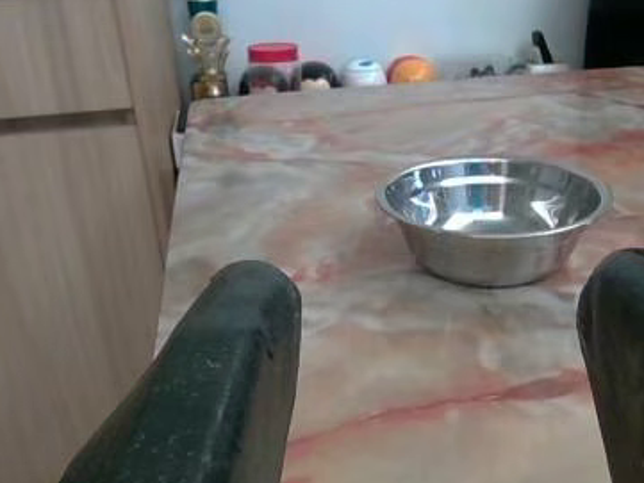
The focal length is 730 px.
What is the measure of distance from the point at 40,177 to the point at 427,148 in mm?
557

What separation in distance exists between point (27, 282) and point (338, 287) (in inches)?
29.12

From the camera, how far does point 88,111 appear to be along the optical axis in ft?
3.168

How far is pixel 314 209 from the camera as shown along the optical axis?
0.571m

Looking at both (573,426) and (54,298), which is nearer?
(573,426)

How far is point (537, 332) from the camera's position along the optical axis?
1.242 ft

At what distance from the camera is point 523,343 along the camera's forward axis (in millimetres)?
369

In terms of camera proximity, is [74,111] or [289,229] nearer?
[289,229]

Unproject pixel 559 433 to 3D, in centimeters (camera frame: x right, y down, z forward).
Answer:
(10.3, 8.4, 30.3)

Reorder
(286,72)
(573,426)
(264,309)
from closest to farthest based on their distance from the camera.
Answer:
(264,309) < (573,426) < (286,72)

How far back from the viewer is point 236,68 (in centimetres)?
150.0

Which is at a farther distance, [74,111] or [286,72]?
[286,72]

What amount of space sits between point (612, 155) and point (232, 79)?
0.994m

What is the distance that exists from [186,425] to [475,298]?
36.8cm

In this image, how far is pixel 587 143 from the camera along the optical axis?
686mm

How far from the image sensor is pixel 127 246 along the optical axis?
1.049m

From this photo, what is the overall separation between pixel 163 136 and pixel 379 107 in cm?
39.9

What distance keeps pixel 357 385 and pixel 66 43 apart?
2.420ft

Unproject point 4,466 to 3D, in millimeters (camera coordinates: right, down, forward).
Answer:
(-497, 356, 1182)

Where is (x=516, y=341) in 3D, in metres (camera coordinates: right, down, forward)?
(0.103, 0.053, 0.371)

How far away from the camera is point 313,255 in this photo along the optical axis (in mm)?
494

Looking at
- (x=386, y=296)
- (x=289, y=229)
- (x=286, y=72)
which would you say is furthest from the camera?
(x=286, y=72)

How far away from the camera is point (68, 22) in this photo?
91.9 centimetres
